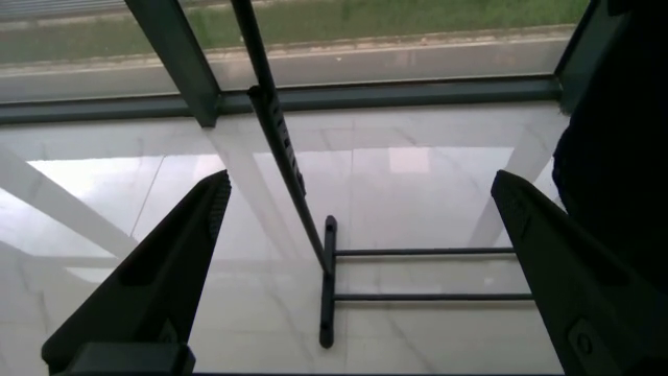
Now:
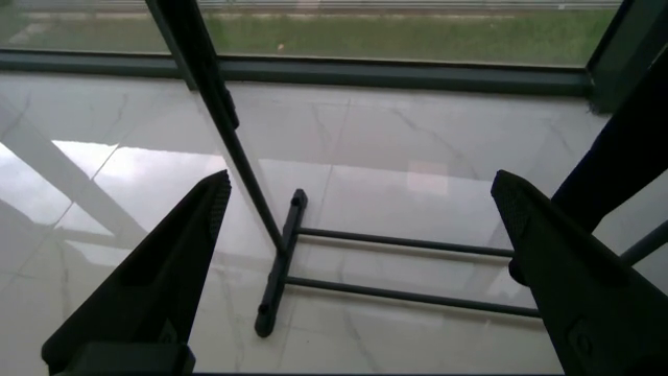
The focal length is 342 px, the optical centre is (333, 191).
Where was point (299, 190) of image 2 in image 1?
[329, 217]
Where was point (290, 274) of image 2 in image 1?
[337, 291]
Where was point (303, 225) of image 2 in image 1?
[338, 247]
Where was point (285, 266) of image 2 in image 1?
[332, 286]
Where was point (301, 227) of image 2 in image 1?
[337, 249]
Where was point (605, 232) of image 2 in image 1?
hidden
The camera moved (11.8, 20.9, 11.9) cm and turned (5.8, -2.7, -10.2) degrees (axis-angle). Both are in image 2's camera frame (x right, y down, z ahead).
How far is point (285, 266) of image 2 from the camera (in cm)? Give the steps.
Same point in image 1: (332, 286)
Lens distortion: small
Without the rotation = (332, 286) rotated by (-5.8, 2.7, 10.2) degrees = (328, 324)
Parallax in y = 324 − 266 = 58 px
Pixels from centre = 324 − 191 = 133 px
Depth = (focal length × move down − pixels from centre × move ahead) ÷ parallax = (342 × 20.9 − 133 × 11.9) ÷ 58 = (7147.8 − 1582.7) ÷ 58 = 5565.1 ÷ 58 = 96.0 cm
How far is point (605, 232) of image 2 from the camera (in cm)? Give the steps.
Same point in image 1: hidden, so can't triangulate
Estimated depth ≈ 91.5 cm
